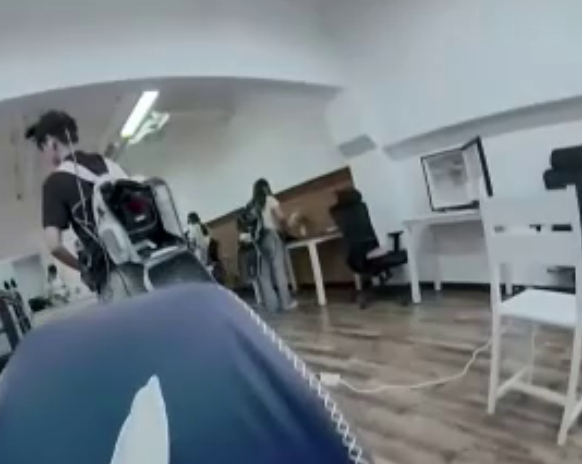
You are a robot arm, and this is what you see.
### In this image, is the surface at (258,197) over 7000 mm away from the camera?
no

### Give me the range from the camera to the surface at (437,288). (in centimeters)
About 298.7 cm.

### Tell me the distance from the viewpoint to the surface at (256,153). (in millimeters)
Close to 3965 mm.

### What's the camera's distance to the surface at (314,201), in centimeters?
365.1 cm, roughly.

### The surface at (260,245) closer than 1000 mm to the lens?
no

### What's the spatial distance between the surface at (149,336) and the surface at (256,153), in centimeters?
Approximately 385.6 cm.

